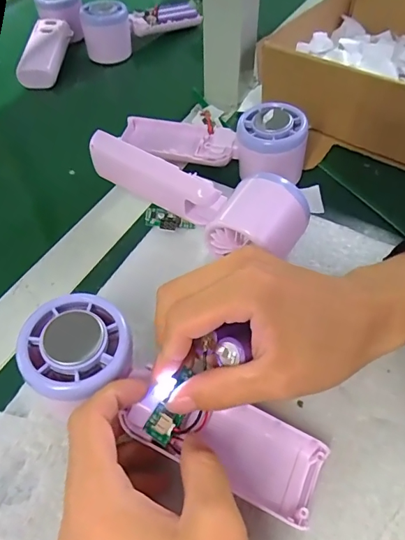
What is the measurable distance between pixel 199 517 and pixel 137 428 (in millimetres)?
66

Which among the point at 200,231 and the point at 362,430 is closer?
the point at 362,430

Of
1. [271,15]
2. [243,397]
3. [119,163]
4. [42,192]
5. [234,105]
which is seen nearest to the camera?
[243,397]

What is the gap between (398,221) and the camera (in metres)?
0.35

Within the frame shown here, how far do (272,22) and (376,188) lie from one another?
4.294 ft

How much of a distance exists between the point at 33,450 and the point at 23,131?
62.9 cm

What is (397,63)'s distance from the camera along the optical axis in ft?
1.50

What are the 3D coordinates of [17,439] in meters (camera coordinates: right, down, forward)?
(-0.103, 0.094, 0.241)

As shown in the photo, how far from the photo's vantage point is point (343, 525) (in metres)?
0.22

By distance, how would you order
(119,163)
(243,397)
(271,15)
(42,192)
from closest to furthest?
(243,397) < (119,163) < (42,192) < (271,15)

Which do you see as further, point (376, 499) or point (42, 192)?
point (42, 192)

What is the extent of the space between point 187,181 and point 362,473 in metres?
0.20

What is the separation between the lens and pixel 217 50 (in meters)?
0.42

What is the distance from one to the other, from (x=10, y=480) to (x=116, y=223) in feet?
0.64

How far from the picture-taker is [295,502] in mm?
221

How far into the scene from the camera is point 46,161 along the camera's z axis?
769 millimetres

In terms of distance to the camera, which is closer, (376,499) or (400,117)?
(376,499)

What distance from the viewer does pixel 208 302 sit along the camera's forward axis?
20.0 cm

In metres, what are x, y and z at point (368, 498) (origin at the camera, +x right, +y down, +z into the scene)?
(0.085, 0.117, 0.223)

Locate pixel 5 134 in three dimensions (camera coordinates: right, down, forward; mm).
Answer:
(-335, -231, 730)

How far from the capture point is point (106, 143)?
0.32 meters

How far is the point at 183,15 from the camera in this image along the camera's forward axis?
0.55 m

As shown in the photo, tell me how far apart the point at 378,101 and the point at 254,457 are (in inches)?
11.45
